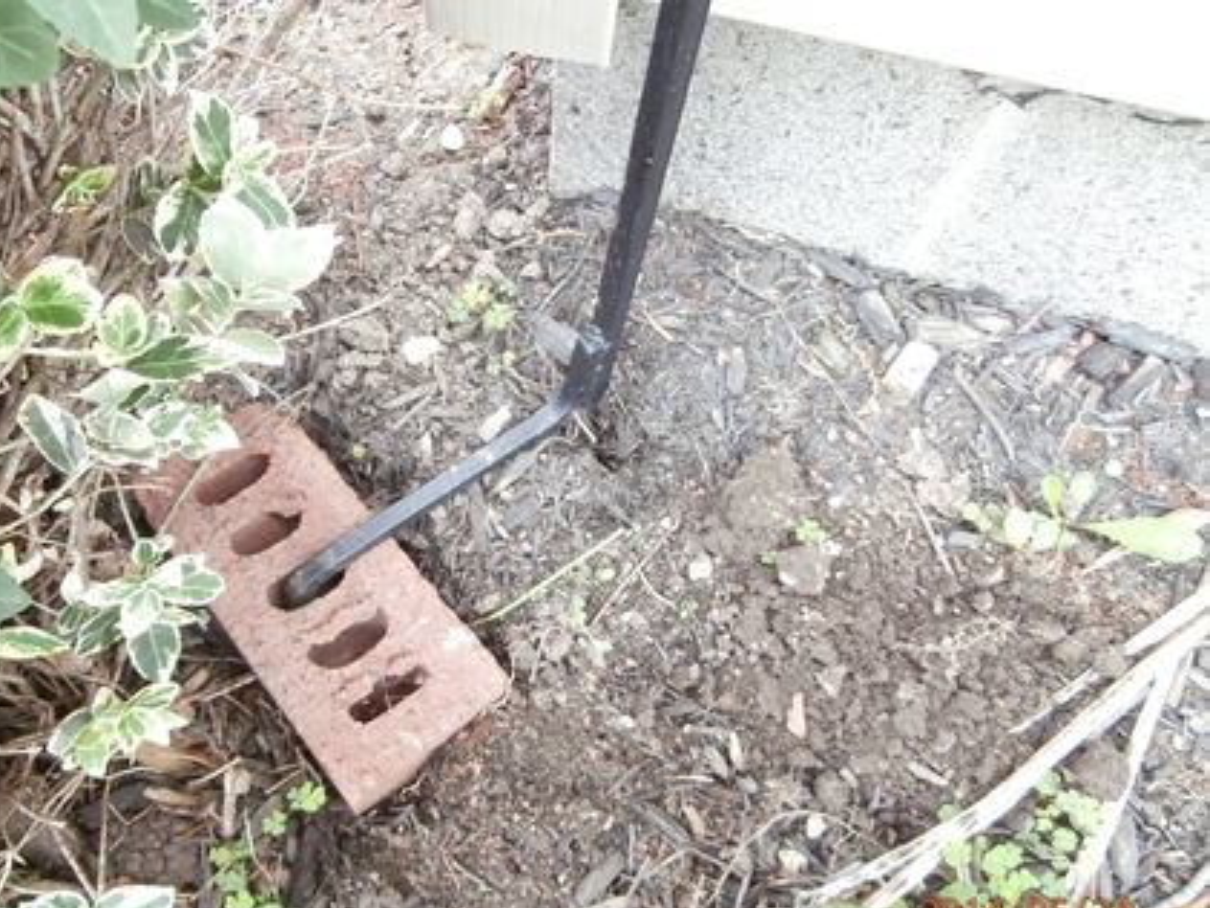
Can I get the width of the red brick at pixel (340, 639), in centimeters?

roughly 9.8 centimeters

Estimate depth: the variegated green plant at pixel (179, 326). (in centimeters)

roughly 78.3 centimeters

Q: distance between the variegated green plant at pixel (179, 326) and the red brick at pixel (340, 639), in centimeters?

roughly 25.4 centimeters

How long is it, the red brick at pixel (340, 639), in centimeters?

roughly 19.0 centimeters

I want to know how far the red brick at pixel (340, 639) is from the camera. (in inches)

roughly 38.8 inches

